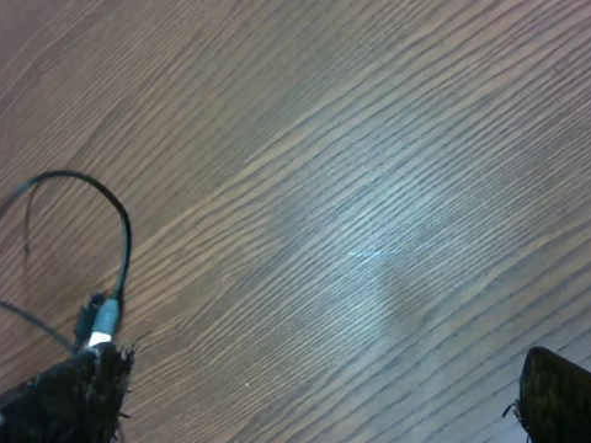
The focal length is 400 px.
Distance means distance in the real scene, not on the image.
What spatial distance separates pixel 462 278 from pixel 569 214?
0.250 ft

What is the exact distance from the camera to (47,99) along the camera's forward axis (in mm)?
397

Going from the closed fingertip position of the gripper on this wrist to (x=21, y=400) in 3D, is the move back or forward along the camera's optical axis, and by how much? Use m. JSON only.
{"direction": "back", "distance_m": 0.025}

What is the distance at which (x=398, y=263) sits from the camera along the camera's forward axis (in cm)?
26.9

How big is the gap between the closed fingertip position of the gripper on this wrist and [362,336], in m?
0.189

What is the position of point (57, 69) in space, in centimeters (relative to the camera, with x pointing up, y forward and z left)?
(14.4, 39.5, 22.5)

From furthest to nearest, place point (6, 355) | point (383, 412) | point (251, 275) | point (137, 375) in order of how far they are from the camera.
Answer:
1. point (6, 355)
2. point (137, 375)
3. point (251, 275)
4. point (383, 412)

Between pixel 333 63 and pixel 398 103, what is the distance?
60mm

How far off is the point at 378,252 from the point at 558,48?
6.93 inches

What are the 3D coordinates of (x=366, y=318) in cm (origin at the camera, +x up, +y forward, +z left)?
(-6.7, 27.4, -5.0)

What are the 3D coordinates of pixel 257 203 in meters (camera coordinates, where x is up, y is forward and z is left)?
(0.014, 0.309, 0.028)

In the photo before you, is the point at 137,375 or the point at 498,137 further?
the point at 137,375

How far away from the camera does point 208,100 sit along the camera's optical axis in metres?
0.332

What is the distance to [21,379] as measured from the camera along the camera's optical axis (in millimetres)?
384

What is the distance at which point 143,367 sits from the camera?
1.106ft

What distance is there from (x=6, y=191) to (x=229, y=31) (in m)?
0.269

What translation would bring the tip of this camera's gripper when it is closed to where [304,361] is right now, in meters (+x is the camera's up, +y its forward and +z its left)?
(-0.066, 0.193, 0.001)

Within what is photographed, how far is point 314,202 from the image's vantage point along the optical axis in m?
0.293

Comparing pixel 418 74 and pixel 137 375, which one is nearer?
pixel 418 74

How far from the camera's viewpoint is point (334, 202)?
0.288 meters

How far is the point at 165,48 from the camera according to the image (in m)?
0.351

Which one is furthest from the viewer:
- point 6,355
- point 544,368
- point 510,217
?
point 6,355

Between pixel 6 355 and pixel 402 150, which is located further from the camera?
pixel 6 355

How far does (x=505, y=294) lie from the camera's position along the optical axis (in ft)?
0.797

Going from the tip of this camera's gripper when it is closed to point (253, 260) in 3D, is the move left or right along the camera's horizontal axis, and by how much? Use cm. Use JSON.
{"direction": "left", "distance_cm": 3.9}

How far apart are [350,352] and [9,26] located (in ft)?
1.500

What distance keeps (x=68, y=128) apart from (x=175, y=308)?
0.655 feet
